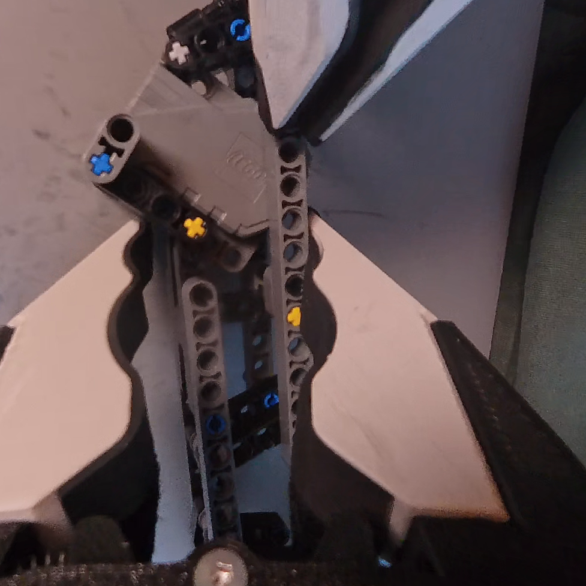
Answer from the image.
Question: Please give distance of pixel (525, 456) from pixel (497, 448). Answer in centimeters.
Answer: 0.4 cm.

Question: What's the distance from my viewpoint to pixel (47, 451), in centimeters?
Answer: 6.6 cm.

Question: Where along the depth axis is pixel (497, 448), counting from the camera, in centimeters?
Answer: 7.6 cm.

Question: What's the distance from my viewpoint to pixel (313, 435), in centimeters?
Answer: 7.6 cm.

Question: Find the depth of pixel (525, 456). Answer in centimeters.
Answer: 7.6 cm.

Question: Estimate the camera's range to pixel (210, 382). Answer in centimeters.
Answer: 11.7 cm.

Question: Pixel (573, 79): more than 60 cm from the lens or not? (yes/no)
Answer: No.

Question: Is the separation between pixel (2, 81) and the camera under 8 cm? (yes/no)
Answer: No.

